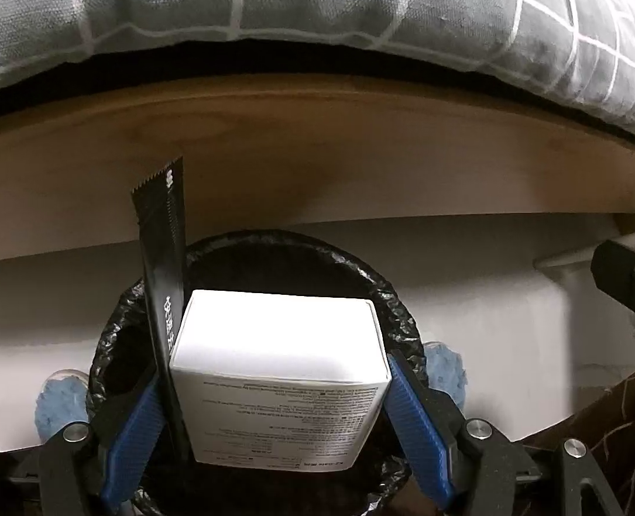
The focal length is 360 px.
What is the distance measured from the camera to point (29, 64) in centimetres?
7.1

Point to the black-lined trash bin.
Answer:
(395, 310)

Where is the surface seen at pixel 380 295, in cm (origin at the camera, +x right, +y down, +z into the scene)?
(5.4, 3.1, 30.3)

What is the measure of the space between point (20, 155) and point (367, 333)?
0.180 metres

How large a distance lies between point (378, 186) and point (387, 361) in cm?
17.3

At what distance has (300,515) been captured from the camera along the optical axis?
0.261 m

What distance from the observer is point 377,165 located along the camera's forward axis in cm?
22.8

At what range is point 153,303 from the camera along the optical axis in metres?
0.084

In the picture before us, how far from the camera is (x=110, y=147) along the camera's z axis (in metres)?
0.150

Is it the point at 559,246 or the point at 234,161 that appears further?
the point at 559,246

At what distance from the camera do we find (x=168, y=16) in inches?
3.13

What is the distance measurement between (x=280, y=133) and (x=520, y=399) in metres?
0.695

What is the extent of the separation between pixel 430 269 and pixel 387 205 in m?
0.352

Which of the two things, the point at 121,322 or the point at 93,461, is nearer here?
the point at 93,461

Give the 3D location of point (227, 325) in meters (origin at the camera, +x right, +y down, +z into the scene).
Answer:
(-0.029, 0.022, 0.115)

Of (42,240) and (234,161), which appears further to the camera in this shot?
(42,240)

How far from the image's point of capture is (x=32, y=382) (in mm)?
406

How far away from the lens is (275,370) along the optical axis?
0.102 m

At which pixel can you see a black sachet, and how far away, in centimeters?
(161, 262), 9.0 centimeters

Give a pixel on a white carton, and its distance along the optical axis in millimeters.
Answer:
(278,363), 104 millimeters
